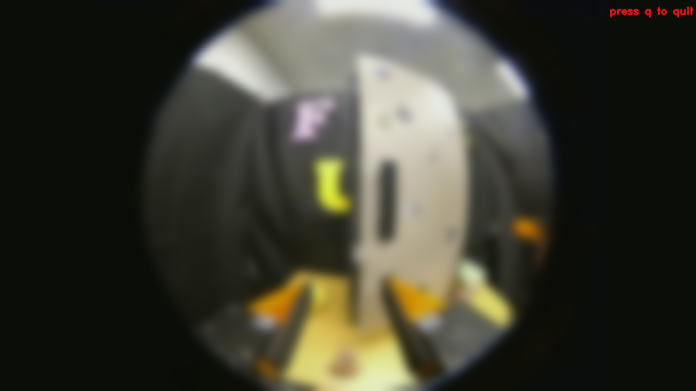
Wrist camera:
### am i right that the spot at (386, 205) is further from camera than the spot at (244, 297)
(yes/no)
No.

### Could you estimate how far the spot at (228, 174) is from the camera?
Approx. 96.9 centimeters.

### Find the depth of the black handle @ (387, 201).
Approx. 36.9 centimeters.

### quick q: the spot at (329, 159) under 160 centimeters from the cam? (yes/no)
Yes.

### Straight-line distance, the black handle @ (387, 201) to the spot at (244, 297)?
Approx. 135.9 centimeters.

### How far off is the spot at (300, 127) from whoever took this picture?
Approx. 103.1 centimeters.

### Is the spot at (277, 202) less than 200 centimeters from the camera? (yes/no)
Yes.

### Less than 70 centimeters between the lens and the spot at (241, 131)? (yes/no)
No.

